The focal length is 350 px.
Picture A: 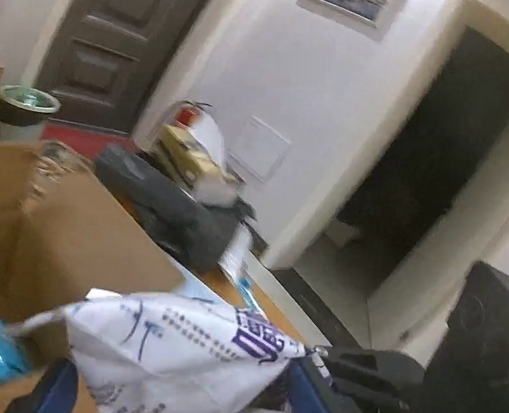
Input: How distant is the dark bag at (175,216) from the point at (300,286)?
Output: The actual distance between the point at (300,286) and the dark bag at (175,216) is close to 1.6m.
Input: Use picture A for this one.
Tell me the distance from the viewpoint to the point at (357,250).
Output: The point at (357,250) appears at a camera distance of 3.1m.
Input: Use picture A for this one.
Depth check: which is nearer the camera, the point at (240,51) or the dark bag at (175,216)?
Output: In the comparison between the point at (240,51) and the dark bag at (175,216), the closer to the camera is the dark bag at (175,216).
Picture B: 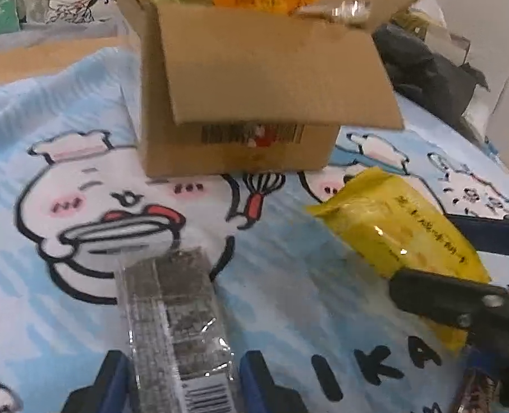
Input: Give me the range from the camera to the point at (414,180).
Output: The range from the camera to the point at (414,180) is 0.3m.
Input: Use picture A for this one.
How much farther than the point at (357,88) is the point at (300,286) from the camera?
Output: From the camera, the point at (300,286) is more distant than the point at (357,88) by 0.3m.
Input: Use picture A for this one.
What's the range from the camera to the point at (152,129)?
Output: Measured from the camera, the point at (152,129) is 2.3m away.
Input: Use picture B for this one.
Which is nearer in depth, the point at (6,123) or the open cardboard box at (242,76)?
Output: For the point at (6,123) versus the open cardboard box at (242,76), closer to the camera is the open cardboard box at (242,76).
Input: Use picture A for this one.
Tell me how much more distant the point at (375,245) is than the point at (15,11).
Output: Behind the point at (15,11), at a greater camera distance, sits the point at (375,245), by 1.7m.
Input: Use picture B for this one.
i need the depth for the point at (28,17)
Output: The point at (28,17) is at a depth of 1.1m.
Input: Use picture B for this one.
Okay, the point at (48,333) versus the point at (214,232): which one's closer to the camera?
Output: Of the point at (48,333) and the point at (214,232), the shallower in depth is the point at (48,333).
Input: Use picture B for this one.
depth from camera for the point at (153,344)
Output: The estimated depth of the point at (153,344) from the camera is 0.1m.
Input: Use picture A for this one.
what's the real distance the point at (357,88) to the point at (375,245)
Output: Between the point at (357,88) and the point at (375,245), the distance is 1.5m.
